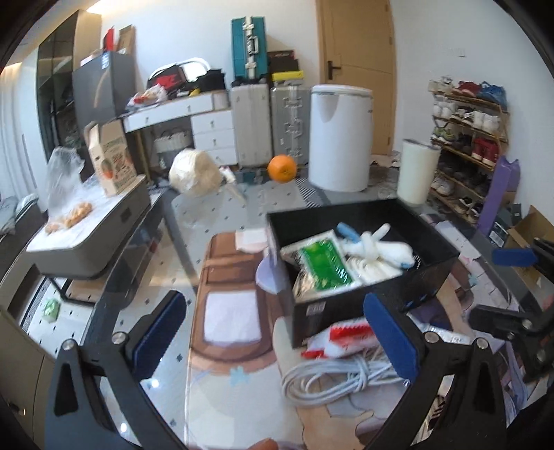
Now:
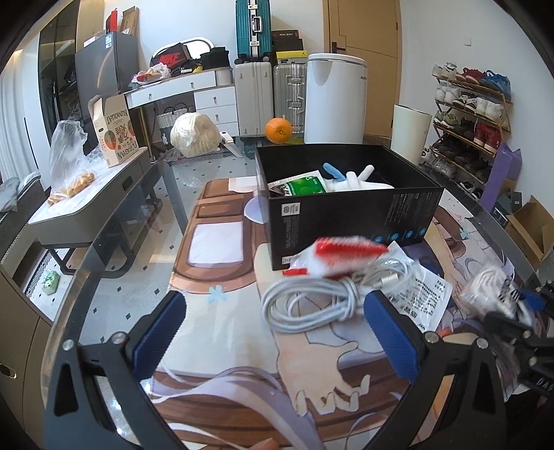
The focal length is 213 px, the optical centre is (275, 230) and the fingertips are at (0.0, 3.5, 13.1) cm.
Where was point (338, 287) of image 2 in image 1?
[351, 365]
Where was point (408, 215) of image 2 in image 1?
[424, 284]
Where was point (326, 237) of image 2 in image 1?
[341, 321]
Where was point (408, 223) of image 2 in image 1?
[423, 289]
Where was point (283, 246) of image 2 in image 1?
[304, 333]
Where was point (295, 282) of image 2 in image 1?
[312, 364]
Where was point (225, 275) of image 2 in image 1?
[245, 355]
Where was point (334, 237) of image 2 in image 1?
[348, 321]
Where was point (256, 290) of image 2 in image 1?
[277, 370]
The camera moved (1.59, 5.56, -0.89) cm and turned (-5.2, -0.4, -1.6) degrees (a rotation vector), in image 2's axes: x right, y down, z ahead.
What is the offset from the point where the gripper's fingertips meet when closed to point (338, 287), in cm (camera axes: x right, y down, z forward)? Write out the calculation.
Match in image 1: (351, 365)
Lens distortion: too large to triangulate
Estimated depth ≈ 13.8 cm
Right of the camera ≈ 4.3 cm
Down from the camera ≈ 3.9 cm
From the fingertips = (right, down, depth) − fingertips = (4.3, 3.9, 13.8) − (0.0, 3.5, 13.1) = (4.3, 0.4, 0.7) cm
Between the fingers? maybe
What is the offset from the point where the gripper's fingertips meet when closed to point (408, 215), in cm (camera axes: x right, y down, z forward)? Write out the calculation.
Match in image 1: (424, 284)
Lens distortion: too large to triangulate
Estimated depth ≈ 17.4 cm
Right of the camera ≈ 12.6 cm
Down from the camera ≈ -1.4 cm
From the fingertips = (right, down, depth) − fingertips = (12.6, -1.4, 17.4) − (0.0, 3.5, 13.1) = (12.6, -4.9, 4.3) cm
Between the fingers? no
